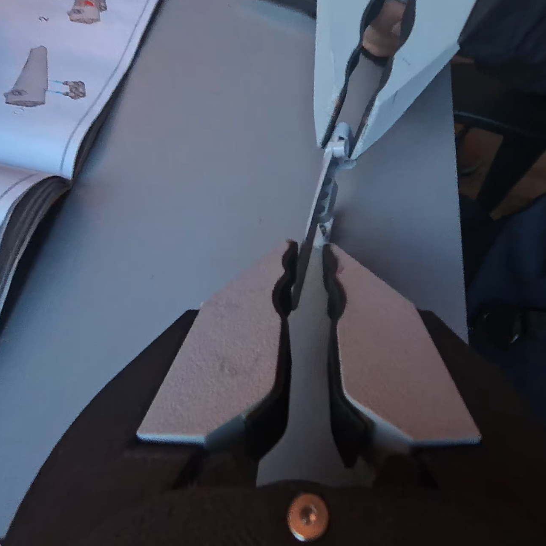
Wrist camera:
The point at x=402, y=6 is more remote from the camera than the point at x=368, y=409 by 11.3 centimeters.
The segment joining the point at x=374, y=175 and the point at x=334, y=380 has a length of 17.0 centimeters.
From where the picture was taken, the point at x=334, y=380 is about 7.6 centimeters away.
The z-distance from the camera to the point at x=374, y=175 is 21.3 centimeters.
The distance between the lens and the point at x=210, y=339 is 8.8 centimeters.
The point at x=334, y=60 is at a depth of 14.7 centimeters.
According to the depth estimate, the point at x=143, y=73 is 23.5 centimeters from the camera.
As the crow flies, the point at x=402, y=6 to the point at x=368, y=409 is 21.0 centimeters.
